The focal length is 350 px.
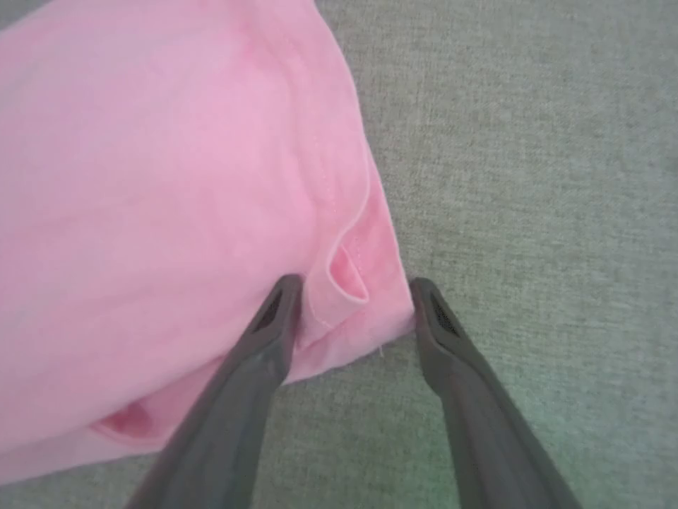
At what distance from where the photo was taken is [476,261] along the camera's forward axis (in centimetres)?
9.8

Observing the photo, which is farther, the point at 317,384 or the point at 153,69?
the point at 153,69

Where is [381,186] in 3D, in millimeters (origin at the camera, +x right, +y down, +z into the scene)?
(13, -21, 106)

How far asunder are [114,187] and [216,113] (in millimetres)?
42

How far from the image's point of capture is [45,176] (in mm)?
120

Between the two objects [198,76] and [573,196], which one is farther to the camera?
[198,76]

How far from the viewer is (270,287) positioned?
0.10 meters

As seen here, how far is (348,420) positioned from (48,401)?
92mm

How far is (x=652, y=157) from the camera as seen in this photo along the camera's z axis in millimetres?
101

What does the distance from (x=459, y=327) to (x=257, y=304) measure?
0.06 metres

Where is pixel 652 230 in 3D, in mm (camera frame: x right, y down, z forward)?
(89, -7, 95)

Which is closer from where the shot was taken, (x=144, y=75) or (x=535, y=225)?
(x=535, y=225)

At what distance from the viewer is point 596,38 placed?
11.4 centimetres

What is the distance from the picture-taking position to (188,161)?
0.12m

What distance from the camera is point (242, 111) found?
0.12m

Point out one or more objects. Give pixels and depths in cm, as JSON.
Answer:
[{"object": "hem", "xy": [342, 213], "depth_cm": 10.6}]

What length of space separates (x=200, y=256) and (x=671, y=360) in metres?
0.13

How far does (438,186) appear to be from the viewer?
104mm
